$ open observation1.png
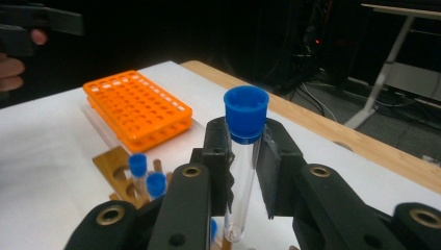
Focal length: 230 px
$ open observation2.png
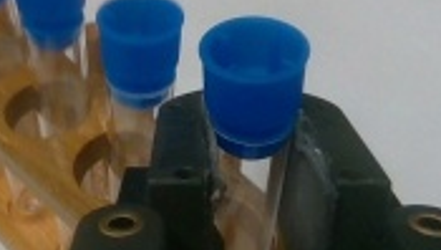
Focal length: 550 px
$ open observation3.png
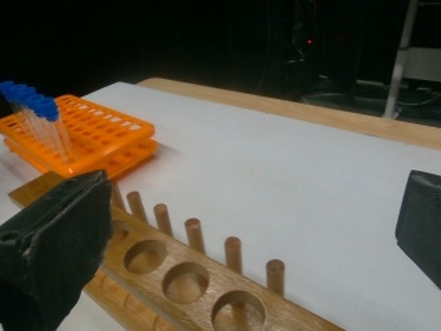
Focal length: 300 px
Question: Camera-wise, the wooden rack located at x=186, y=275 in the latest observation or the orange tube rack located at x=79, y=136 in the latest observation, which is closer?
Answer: the wooden rack

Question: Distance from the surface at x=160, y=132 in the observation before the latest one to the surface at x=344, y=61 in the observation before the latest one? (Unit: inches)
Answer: around 8.7 inches

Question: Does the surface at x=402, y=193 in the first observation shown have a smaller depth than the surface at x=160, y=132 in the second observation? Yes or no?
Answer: no

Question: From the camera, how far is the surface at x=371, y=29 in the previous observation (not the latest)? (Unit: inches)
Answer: around 12.2 inches

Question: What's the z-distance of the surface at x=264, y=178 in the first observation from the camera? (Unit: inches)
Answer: around 3.4 inches

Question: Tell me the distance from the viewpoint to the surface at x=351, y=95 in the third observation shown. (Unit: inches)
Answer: around 64.7 inches

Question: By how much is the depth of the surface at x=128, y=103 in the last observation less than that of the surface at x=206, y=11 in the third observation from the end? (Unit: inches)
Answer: 41.6 inches

